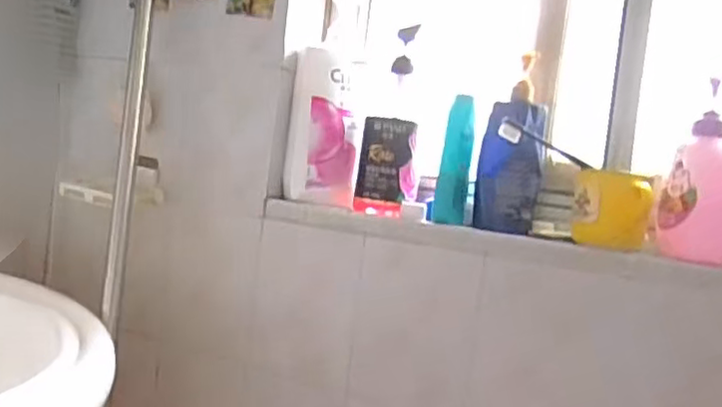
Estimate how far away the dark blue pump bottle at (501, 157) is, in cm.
78.8
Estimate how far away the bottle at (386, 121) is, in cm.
84.1
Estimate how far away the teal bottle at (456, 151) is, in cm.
81.5
